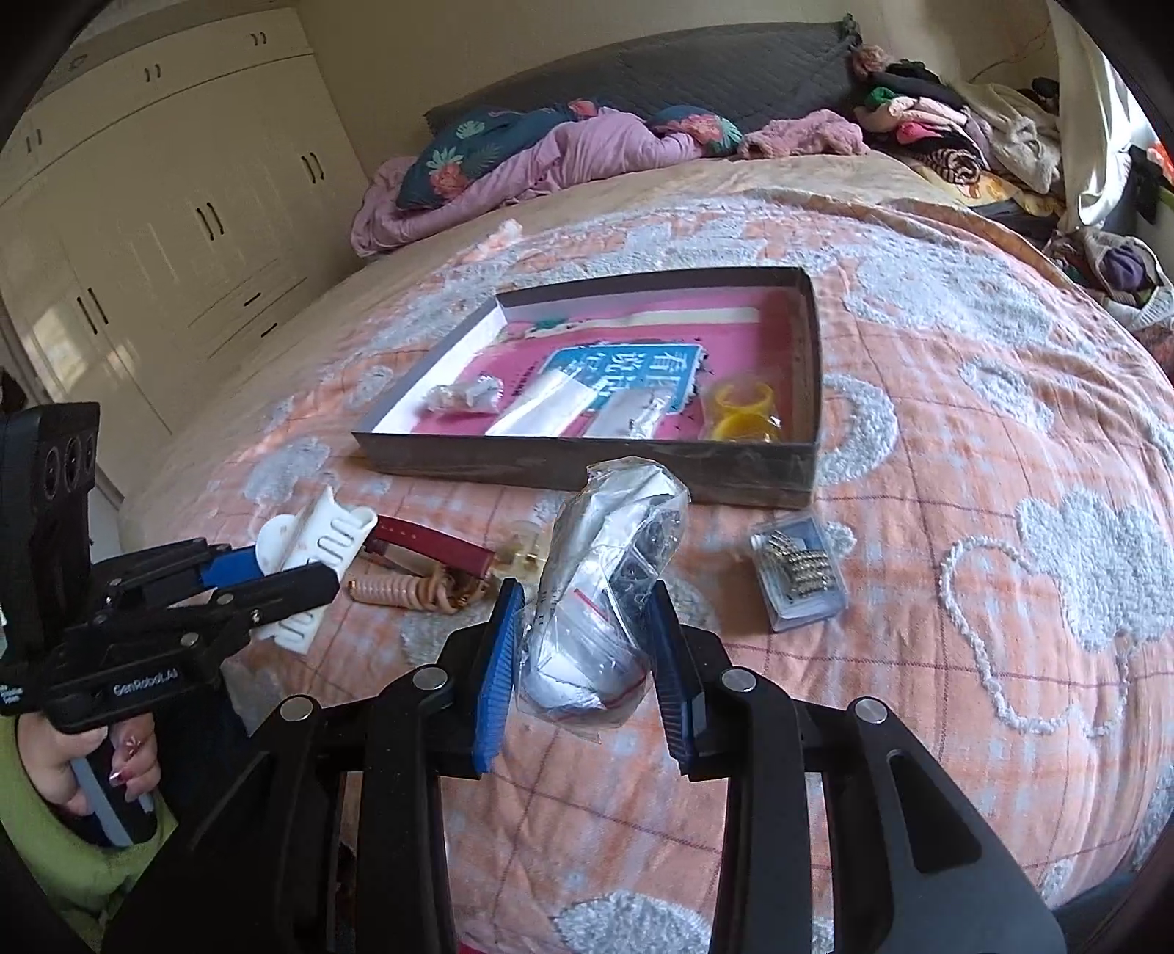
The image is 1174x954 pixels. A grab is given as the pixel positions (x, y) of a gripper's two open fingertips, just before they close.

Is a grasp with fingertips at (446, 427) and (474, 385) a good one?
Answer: Yes

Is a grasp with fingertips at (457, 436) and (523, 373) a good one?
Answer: Yes

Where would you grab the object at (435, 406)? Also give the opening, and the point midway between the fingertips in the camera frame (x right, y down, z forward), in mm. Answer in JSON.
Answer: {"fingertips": [[465, 435], [509, 374]], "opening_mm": 70, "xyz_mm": [-70, -59, 328]}

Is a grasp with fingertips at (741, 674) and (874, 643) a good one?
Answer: No

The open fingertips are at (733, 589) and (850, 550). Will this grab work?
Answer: Yes

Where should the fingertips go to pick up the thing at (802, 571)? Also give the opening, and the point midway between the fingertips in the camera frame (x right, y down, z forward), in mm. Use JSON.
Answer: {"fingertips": [[734, 593], [853, 558]], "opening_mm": 55, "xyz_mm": [90, 40, 172]}

